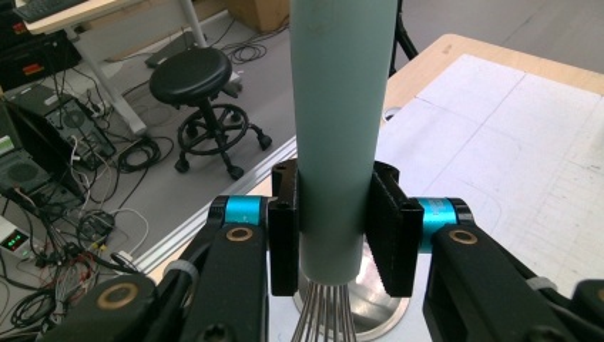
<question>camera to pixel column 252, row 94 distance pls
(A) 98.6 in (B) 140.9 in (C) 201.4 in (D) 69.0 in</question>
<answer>D</answer>
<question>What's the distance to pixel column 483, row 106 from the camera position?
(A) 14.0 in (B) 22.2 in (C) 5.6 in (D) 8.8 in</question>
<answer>B</answer>
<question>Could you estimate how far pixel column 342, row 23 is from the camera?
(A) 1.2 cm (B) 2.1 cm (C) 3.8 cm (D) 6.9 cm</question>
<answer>D</answer>
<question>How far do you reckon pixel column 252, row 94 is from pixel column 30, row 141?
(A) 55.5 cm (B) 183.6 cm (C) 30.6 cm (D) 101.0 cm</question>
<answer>D</answer>
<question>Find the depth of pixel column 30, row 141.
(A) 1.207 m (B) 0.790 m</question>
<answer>A</answer>
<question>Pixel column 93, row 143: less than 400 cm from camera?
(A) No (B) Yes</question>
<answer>B</answer>
